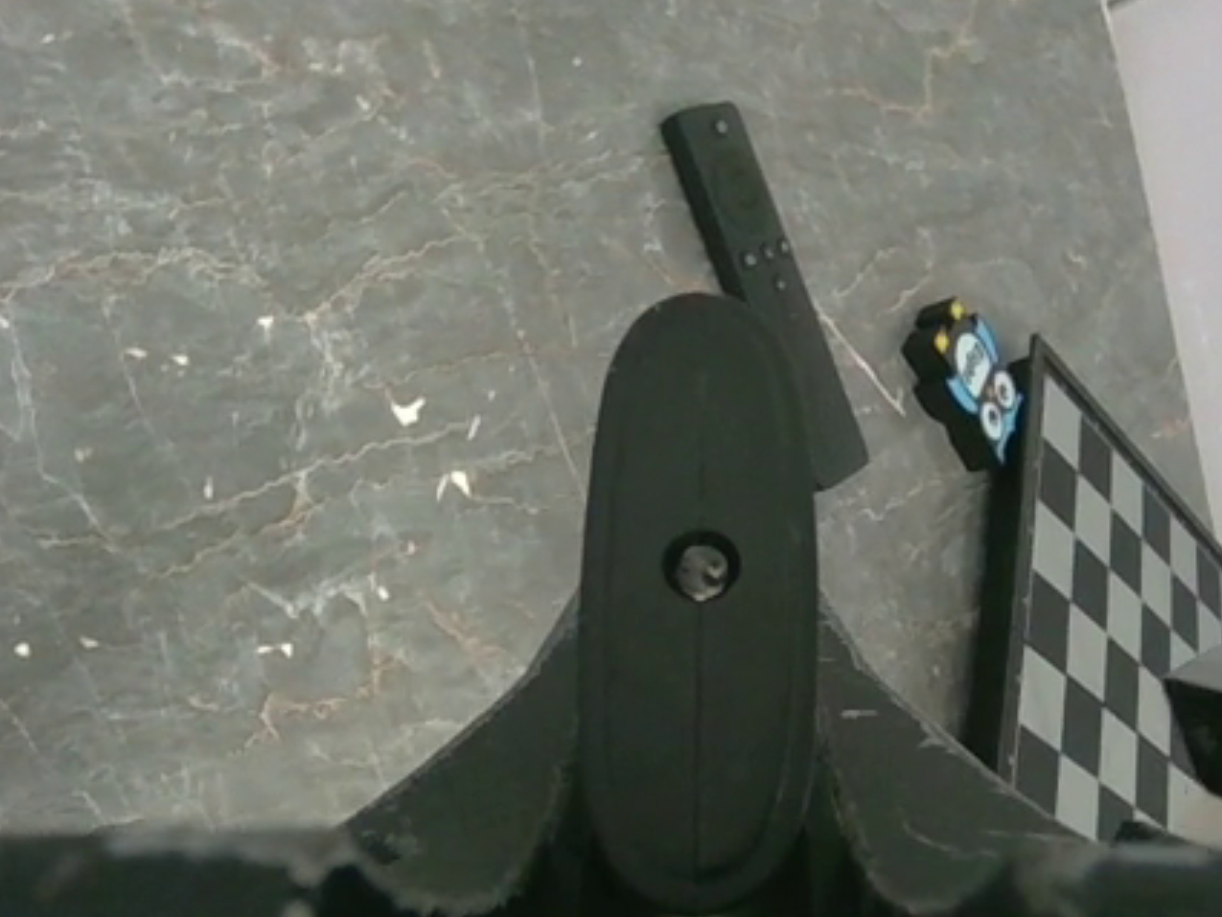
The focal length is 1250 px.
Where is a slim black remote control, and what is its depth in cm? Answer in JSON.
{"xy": [723, 179], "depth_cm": 46.2}
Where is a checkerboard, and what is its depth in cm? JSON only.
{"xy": [1119, 590], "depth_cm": 61.6}
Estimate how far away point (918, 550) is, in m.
0.53
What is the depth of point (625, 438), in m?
0.08
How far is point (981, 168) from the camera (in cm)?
65.3
